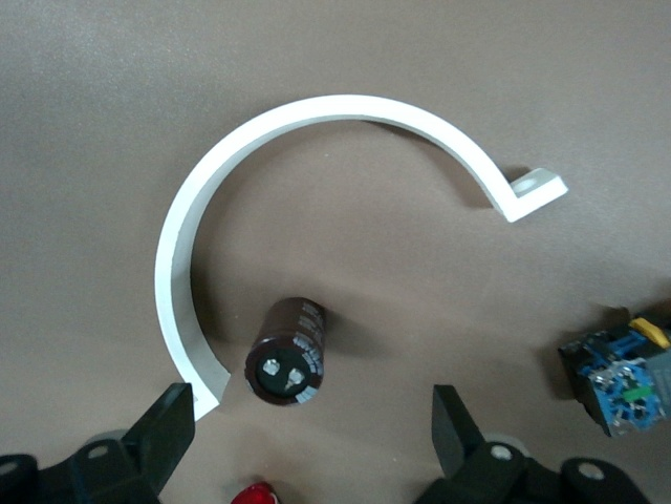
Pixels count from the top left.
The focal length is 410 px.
How much is the width of the capacitor located at x=285, y=359?
(A) 0.003 meters
(B) 0.026 meters
(C) 0.013 meters
(D) 0.006 meters
=> B
